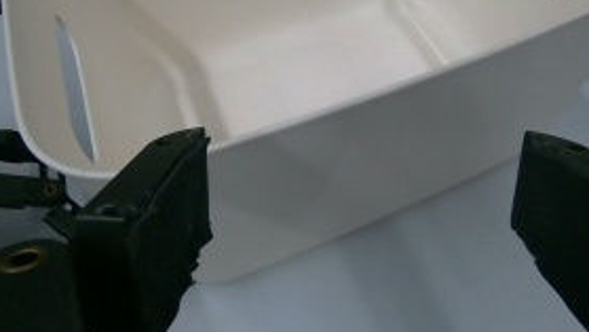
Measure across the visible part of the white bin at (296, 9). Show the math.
Real size ≈ 23.4 cm
Opposite edges: (11, 75), (587, 75)
Apparent size = 587 - 11 = 576 px
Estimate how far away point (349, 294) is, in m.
0.25
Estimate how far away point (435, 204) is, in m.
0.28
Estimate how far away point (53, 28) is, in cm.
20.6
